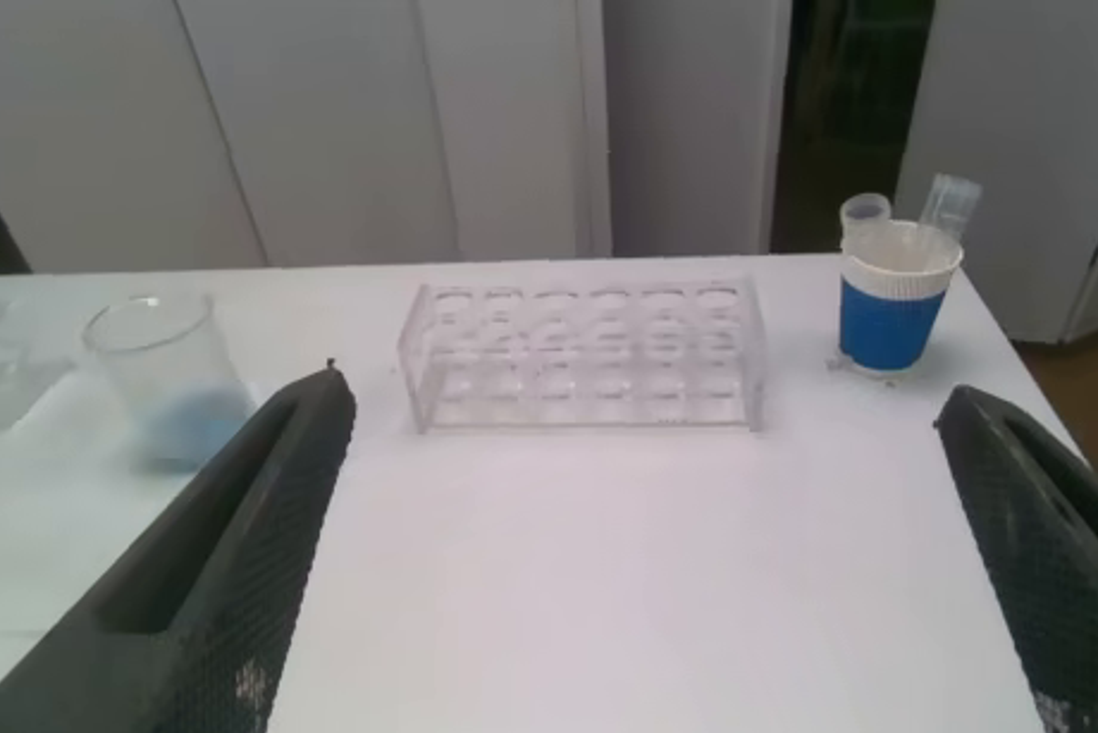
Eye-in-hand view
At full length, the blue-banded white paper cup measures close to 4.0 in.
The width of the blue-banded white paper cup is 2.6 in.
The blue-banded white paper cup sits 19.9 in from the camera.
